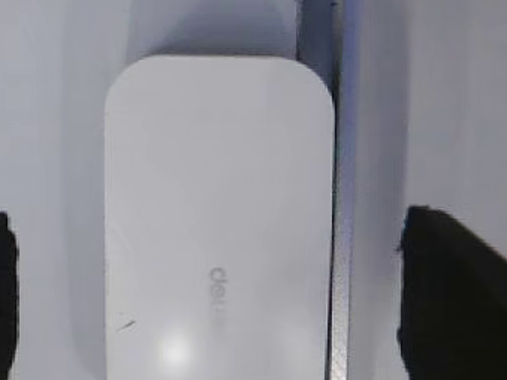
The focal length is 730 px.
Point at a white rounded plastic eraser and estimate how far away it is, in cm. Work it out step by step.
Position in the image: (219, 142)
Edges: (106, 273), (328, 273)
Size in pixels = 328 - 106 = 222 px
True size ≈ 6.1 cm
Distance from the camera = focal length * true size / size in pixels = 730 * 6.1 / 222 = 20.1 cm
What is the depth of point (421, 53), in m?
0.225
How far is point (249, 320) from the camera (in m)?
0.204
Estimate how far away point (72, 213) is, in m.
0.231
